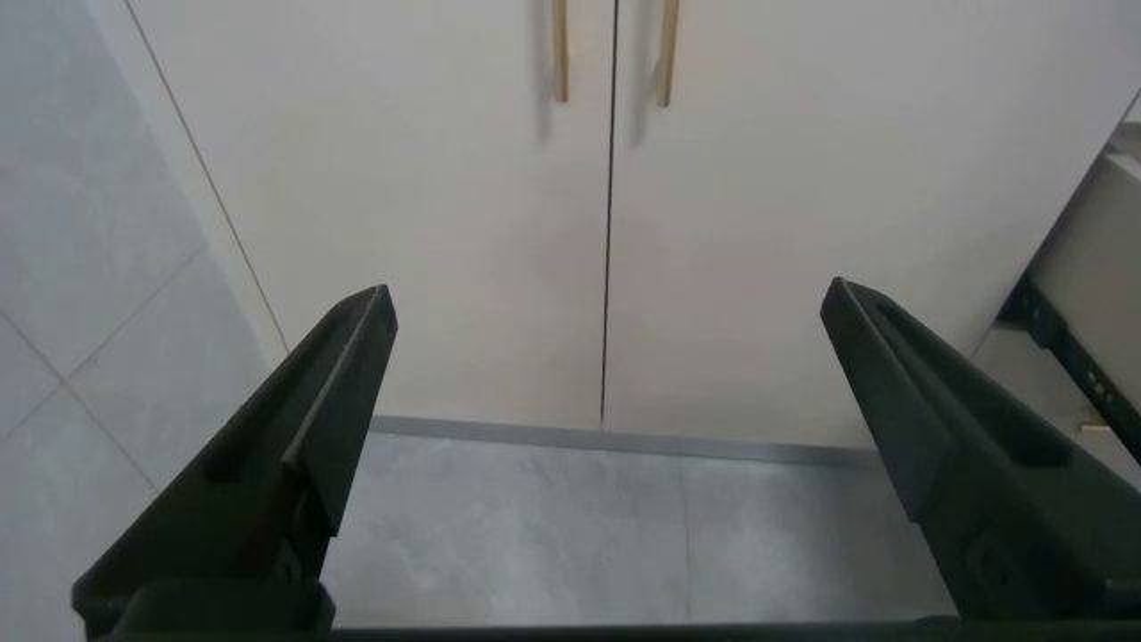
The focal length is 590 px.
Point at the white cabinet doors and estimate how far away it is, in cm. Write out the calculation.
Position in the image: (714, 214)
Edge pixels: (612, 224), (1050, 224)
Size in the image = 1050 − 612 = 438 px
Actual size ≈ 40.1 cm
Distance = focal length × actual size / size in the image = 590 × 40.1 / 438 = 54.0 cm
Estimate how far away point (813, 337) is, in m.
0.653
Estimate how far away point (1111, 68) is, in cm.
44.0
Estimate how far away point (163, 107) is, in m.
0.541
